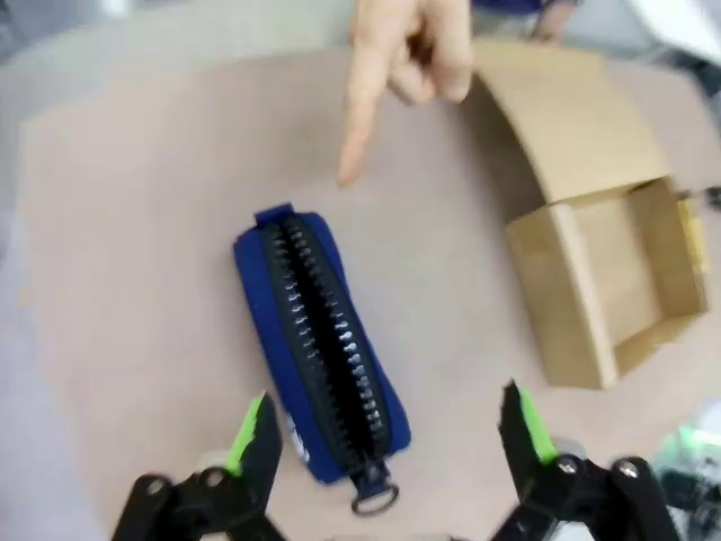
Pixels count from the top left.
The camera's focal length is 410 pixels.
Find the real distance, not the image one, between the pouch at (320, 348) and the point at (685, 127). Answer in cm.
The distance is about 85 cm.
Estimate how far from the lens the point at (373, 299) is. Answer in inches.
Close to 15 in.
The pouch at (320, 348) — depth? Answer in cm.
Its depth is about 26 cm.
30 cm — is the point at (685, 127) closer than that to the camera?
no
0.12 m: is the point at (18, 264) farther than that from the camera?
yes
